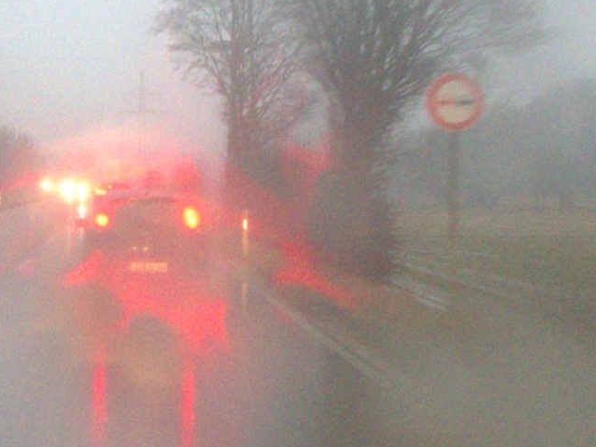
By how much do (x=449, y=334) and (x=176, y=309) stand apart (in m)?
5.17

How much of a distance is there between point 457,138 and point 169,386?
16.3 ft

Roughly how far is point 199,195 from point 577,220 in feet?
16.5

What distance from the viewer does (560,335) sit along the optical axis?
1533 cm

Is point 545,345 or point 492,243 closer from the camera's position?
point 545,345

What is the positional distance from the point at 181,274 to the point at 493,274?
431 cm

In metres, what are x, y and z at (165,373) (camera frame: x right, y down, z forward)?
(-1.62, 1.75, 18.21)

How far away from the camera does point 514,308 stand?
1550 centimetres

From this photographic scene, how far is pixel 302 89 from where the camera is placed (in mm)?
15764

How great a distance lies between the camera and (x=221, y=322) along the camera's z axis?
18.2 meters

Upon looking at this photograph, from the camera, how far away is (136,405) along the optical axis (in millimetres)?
18146

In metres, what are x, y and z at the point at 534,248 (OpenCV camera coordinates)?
(2.44, 0.25, 15.83)

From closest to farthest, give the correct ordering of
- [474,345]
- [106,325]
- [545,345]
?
[545,345] → [474,345] → [106,325]

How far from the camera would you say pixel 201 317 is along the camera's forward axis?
1822 cm

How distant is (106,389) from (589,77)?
22.3ft

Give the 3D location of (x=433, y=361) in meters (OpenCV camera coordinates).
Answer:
(1.19, 1.17, 13.49)

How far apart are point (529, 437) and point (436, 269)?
19.9 feet

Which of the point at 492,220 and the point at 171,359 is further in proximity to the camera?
the point at 171,359

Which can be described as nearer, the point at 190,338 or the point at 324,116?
the point at 324,116

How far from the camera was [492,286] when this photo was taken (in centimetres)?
1564

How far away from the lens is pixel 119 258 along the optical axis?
1811 centimetres

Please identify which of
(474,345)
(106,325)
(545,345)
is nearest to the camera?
(545,345)

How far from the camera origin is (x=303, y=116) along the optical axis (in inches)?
618
